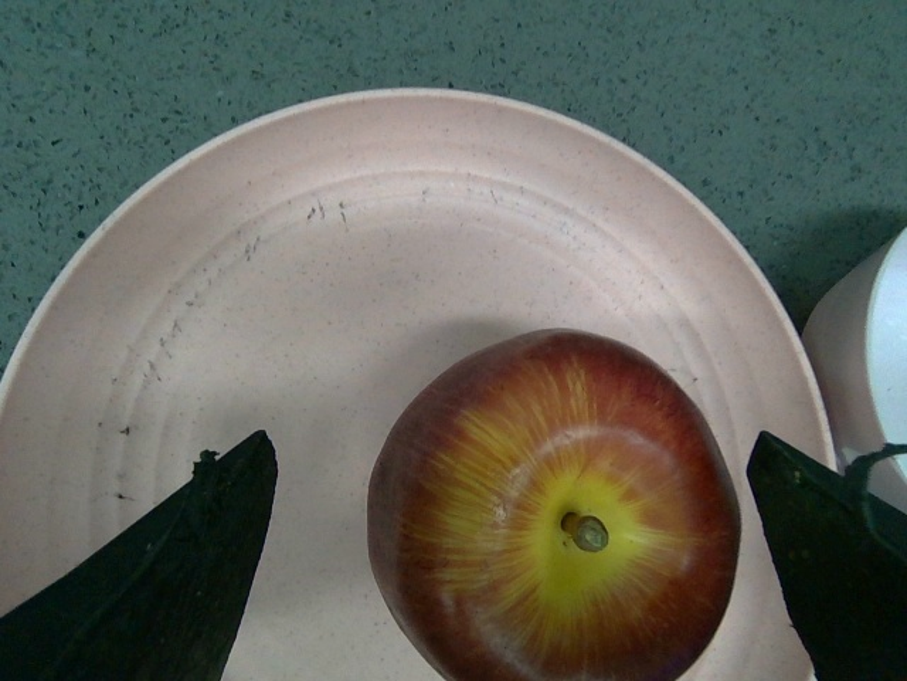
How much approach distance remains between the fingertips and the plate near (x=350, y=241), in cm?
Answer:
Approx. 9.3 centimeters.
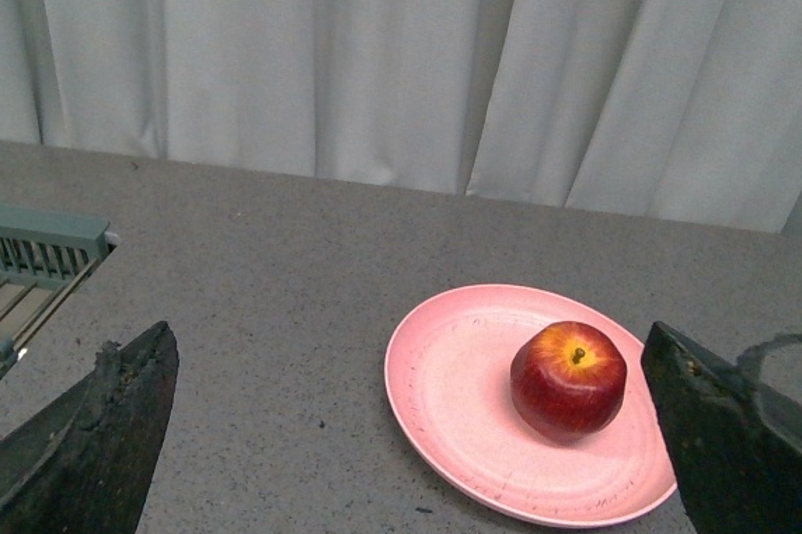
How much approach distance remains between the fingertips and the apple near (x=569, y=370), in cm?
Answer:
Approx. 20.5 centimeters.
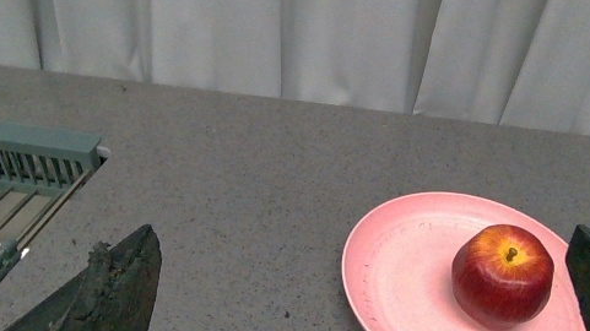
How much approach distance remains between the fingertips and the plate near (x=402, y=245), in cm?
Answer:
Approx. 29.7 centimeters.
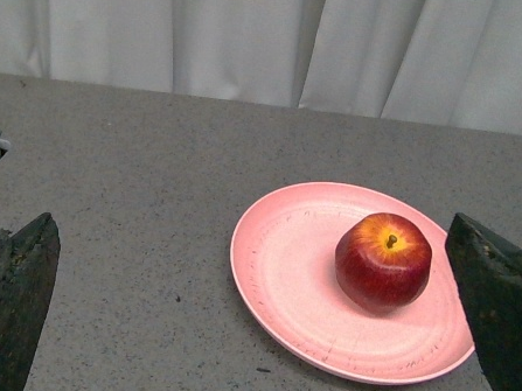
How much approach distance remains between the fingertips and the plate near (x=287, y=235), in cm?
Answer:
Approx. 29.4 centimeters.
